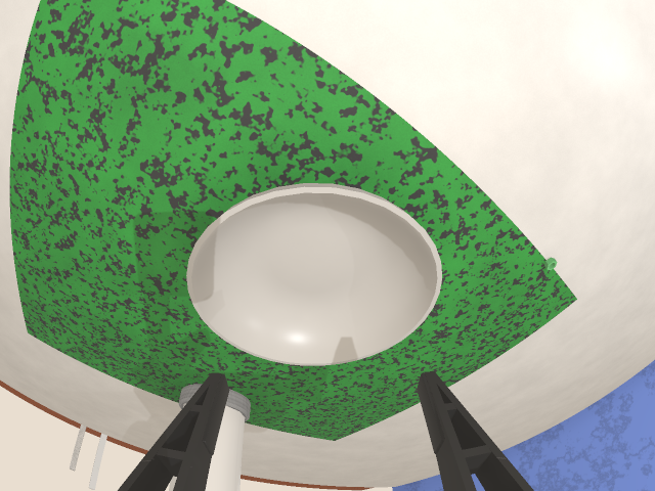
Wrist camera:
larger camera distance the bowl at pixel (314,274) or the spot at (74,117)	The bowl at pixel (314,274).
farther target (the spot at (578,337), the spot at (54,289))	The spot at (578,337).
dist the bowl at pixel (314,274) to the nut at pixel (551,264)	199 mm.
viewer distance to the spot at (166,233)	195 mm.
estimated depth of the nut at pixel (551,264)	229 mm.
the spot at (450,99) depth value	149 mm.
